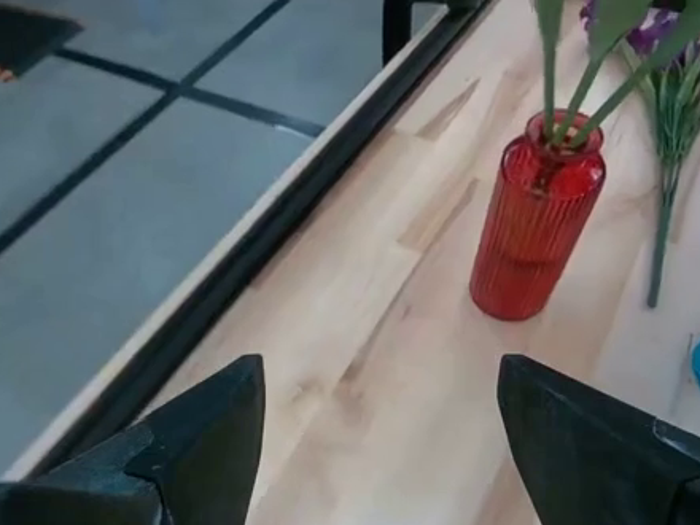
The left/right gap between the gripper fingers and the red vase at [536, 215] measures 9 cm to the right.
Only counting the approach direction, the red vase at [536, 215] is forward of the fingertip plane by 17 cm.
